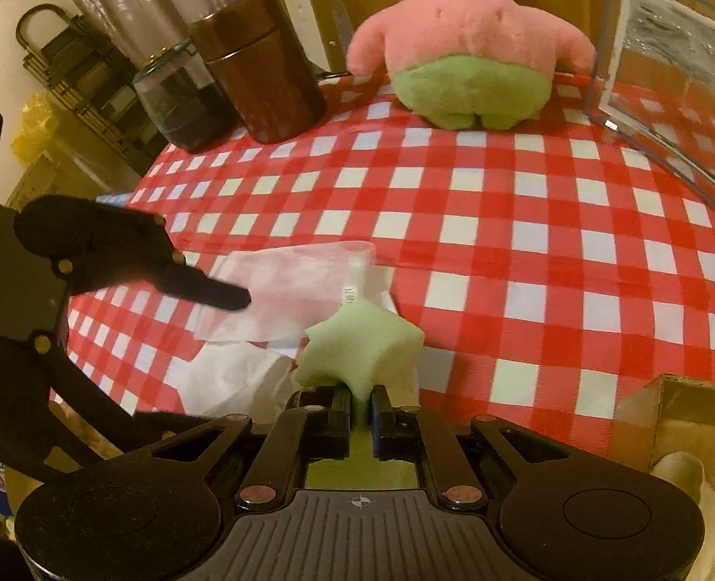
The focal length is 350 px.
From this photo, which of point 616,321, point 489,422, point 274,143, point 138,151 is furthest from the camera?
point 138,151

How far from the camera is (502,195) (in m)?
0.255

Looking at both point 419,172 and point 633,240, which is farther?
point 419,172

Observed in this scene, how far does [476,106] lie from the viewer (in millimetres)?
268

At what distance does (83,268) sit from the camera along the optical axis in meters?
0.119

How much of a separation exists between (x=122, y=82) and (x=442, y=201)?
2261mm

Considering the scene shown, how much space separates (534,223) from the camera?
235 millimetres

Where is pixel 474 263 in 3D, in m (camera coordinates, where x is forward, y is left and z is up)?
(0.235, -0.081, 0.019)

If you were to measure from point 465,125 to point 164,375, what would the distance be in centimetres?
36.5

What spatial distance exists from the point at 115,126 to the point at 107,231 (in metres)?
2.087

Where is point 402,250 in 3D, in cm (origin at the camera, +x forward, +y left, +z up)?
(26.1, -3.4, 3.0)

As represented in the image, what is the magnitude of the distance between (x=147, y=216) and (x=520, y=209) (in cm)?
25.2

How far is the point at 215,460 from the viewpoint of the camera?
0.210ft

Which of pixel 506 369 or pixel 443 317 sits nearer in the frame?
pixel 506 369

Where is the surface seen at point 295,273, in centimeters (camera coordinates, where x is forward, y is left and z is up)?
(26.1, 4.7, 1.3)

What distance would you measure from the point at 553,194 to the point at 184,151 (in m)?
0.517

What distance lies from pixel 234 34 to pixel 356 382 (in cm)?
36.2

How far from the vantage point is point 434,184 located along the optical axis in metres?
0.282

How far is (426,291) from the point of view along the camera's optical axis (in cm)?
23.7

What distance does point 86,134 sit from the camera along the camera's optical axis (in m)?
1.340

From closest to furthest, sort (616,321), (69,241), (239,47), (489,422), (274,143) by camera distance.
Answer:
(489,422) < (69,241) < (616,321) < (239,47) < (274,143)

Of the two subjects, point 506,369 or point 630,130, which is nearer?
point 506,369

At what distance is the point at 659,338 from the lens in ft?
0.533
